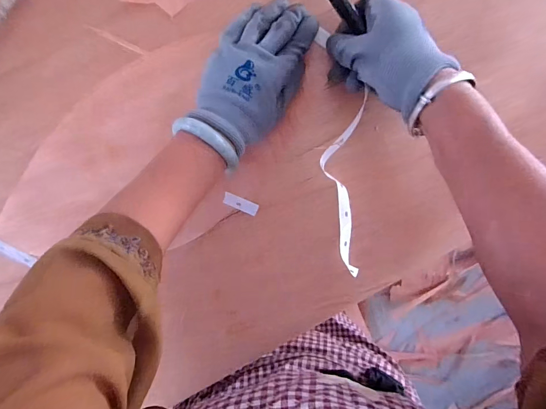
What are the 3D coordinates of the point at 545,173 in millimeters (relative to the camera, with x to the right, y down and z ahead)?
(180, -20, 247)

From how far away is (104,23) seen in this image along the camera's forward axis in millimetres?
345

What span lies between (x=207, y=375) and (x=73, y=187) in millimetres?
270

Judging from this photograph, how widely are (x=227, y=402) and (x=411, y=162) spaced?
0.29m

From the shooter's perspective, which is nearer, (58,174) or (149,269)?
(149,269)

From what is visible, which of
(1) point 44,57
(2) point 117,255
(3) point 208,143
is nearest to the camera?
(2) point 117,255

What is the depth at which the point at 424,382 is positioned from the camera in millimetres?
1334

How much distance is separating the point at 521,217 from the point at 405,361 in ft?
4.11

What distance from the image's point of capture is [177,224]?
282 millimetres

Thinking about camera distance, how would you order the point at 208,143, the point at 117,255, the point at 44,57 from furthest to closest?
the point at 44,57
the point at 208,143
the point at 117,255

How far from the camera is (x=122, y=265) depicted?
9.16 inches

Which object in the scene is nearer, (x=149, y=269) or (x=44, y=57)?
(x=149, y=269)

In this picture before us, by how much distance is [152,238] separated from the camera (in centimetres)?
25.9

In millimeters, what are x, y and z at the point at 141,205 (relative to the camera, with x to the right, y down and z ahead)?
(-102, 1, 256)

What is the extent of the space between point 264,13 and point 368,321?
113.7 centimetres

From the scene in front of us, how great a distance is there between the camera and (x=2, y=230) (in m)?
0.37

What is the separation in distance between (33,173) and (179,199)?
0.21 m

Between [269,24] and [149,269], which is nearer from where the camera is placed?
[149,269]

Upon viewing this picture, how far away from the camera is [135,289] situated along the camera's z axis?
0.24m

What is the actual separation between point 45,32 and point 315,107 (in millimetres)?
295

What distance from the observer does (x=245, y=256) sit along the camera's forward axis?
0.39 m

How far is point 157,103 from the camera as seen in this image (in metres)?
0.36

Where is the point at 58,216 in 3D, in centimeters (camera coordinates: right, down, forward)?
(-24.1, 1.4, 36.3)
